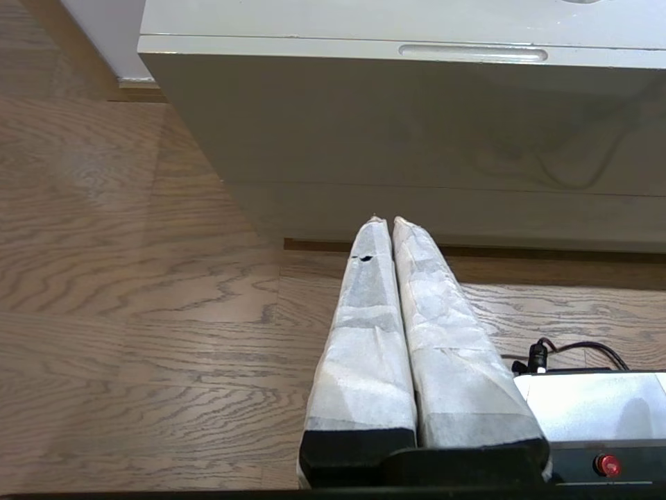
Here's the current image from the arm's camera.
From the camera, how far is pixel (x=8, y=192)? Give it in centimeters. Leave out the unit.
104.0
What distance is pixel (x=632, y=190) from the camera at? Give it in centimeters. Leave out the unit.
58.1
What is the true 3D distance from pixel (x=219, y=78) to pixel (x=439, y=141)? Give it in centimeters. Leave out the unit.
23.6
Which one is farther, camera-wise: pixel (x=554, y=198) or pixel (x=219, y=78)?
pixel (x=554, y=198)
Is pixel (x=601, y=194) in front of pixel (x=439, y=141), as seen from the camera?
No.
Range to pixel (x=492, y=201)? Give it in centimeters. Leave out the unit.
64.6
